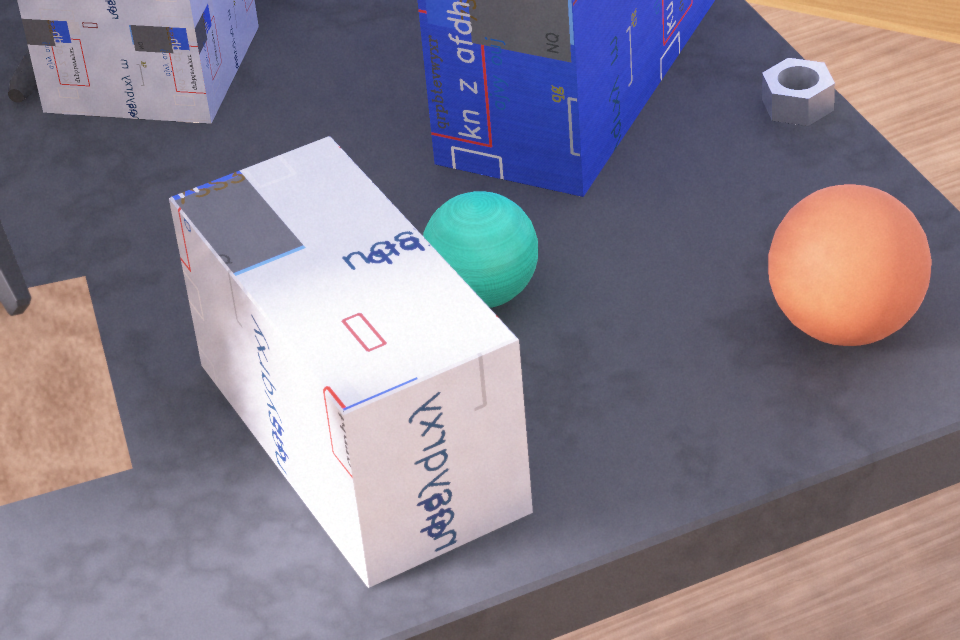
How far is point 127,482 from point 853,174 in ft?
1.01

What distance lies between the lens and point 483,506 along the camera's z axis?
2.583ft

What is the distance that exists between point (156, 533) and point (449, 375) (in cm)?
13.0

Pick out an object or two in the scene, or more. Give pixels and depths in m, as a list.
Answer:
- ball (486, 244): 0.856 m
- nut (798, 91): 0.951 m

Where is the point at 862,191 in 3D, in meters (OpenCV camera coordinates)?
(0.132, -0.044, 0.831)

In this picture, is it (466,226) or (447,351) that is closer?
(447,351)

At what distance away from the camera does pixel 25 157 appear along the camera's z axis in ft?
3.21

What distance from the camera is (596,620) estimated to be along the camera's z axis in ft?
2.63

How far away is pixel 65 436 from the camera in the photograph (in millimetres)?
645

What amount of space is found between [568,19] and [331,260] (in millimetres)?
152

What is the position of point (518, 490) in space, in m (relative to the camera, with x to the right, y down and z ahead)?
(0.013, 0.056, 0.792)

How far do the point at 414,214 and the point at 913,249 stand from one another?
8.08 inches

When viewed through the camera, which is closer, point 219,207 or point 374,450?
point 374,450

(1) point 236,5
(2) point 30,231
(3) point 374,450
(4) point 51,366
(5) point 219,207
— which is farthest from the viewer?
(1) point 236,5

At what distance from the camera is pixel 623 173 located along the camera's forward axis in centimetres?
94.1

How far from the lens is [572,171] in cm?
92.5

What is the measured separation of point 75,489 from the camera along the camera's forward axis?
82.7cm

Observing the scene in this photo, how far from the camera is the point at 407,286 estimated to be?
30.49 inches
